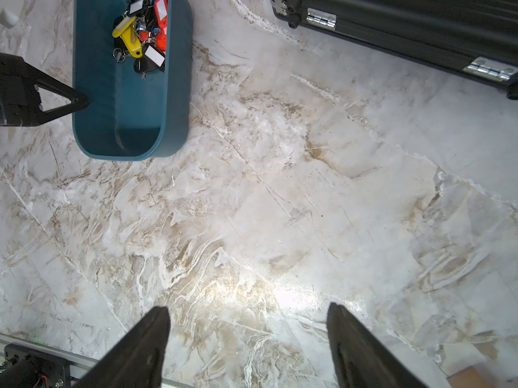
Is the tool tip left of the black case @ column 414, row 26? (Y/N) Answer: Y
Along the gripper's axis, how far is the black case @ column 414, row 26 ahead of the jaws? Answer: 17.5 cm
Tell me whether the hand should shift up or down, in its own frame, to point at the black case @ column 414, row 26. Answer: up
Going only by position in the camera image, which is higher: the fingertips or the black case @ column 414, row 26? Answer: the black case @ column 414, row 26
